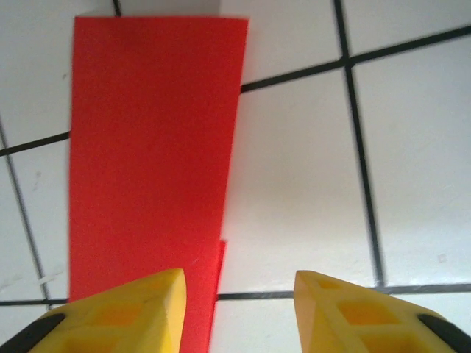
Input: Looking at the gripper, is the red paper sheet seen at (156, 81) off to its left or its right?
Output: left
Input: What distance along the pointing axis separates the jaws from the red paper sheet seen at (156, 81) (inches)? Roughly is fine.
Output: 3
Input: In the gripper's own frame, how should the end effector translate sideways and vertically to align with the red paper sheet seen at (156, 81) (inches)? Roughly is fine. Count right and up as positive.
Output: [-2, 2]
